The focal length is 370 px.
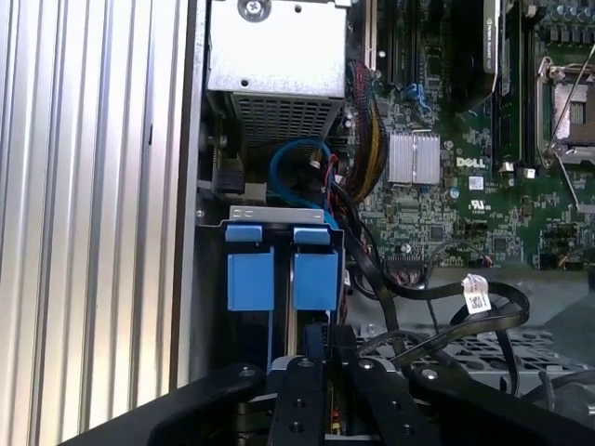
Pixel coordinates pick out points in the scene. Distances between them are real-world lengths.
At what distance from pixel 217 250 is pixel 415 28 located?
0.271 metres

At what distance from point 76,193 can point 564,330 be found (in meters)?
0.408

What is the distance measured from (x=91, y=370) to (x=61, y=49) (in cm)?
28.3

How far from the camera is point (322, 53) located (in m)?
0.167

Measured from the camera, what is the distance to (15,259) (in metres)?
0.311

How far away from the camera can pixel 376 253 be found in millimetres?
307

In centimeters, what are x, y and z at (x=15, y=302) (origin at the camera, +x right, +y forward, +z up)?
(-24.1, 31.0, -6.4)

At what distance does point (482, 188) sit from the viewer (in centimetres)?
31.8

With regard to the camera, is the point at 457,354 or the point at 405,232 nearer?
the point at 457,354

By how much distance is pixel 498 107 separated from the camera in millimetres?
315

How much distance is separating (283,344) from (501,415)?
11.6cm

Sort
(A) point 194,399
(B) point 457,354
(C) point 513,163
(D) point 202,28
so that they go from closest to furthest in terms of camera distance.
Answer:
(A) point 194,399 → (D) point 202,28 → (B) point 457,354 → (C) point 513,163

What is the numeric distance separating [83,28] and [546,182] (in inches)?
17.14

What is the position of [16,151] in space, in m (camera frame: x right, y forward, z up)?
(-0.244, 0.314, 0.065)

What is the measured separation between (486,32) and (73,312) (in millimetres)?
391

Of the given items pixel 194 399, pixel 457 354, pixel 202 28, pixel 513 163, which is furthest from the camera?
pixel 513 163

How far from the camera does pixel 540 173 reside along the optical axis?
323mm

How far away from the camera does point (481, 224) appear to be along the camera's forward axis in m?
0.314

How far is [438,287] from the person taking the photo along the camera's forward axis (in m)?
0.297

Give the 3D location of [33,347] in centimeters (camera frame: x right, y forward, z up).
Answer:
(-22.6, 31.0, -10.2)

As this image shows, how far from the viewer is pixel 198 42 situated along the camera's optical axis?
159 mm

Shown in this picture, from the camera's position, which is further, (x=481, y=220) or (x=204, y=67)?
(x=481, y=220)
